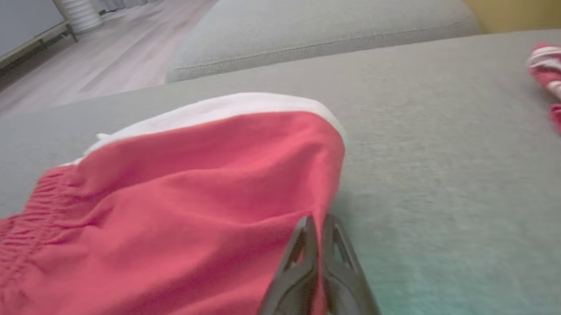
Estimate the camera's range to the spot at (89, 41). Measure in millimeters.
2615 millimeters
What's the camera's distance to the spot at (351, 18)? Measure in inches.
19.8 inches
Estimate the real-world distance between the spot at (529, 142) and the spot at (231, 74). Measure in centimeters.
28.1 centimeters
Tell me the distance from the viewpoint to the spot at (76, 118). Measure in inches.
12.9 inches
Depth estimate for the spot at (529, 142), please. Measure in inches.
6.2 inches
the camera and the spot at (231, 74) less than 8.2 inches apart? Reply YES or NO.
NO
